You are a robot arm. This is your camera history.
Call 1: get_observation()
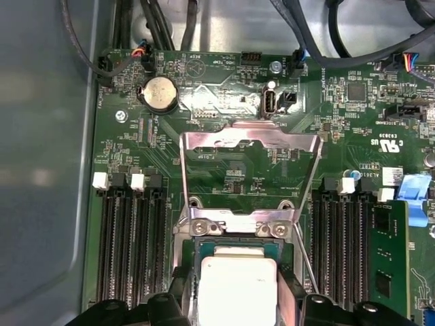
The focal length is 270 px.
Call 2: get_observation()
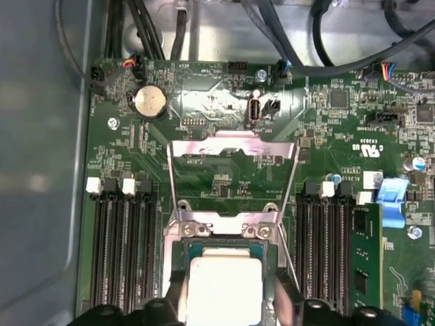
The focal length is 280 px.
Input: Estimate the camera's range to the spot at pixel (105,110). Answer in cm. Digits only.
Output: 17.9
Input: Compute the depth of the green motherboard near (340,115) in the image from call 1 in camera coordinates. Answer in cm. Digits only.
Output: 16.8
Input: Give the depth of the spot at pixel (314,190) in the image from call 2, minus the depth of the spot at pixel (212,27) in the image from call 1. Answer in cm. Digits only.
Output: -2.6
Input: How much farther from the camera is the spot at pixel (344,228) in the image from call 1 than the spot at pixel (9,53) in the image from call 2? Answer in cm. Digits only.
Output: 4.8
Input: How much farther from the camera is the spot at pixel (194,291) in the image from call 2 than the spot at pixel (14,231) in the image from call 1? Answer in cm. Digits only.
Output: 5.3
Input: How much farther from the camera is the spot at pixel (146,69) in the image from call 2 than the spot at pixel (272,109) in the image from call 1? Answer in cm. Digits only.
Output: 2.8
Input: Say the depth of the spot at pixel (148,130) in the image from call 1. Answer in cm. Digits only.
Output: 16.5
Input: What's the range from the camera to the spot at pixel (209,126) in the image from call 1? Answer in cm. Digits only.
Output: 16.6
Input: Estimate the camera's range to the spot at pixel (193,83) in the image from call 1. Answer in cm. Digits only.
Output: 16.8
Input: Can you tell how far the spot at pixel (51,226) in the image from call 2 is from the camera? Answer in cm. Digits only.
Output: 14.4
